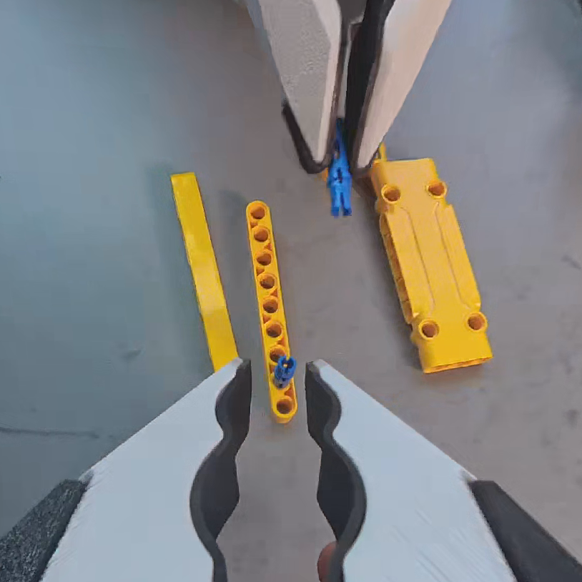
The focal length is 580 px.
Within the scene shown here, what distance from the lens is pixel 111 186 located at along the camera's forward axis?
0.201 meters

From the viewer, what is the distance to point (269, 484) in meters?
0.164

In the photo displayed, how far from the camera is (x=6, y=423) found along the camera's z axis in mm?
163

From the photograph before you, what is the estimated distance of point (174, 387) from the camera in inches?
6.84

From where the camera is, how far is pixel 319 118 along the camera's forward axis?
5.46 inches

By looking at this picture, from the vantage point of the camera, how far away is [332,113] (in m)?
0.140

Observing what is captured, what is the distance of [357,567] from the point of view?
7.2cm

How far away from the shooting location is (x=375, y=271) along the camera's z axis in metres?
0.200

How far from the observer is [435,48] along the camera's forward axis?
24.3 centimetres
